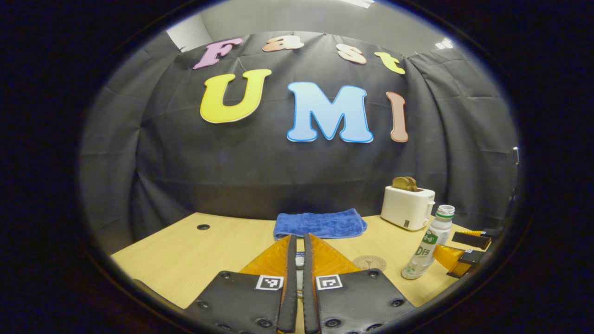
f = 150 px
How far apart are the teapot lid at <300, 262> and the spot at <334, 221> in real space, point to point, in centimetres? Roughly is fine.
49
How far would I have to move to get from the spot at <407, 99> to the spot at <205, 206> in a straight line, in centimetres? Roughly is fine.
131
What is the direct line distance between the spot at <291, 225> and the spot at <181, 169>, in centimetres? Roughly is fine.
58
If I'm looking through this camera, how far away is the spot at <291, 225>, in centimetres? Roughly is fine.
51
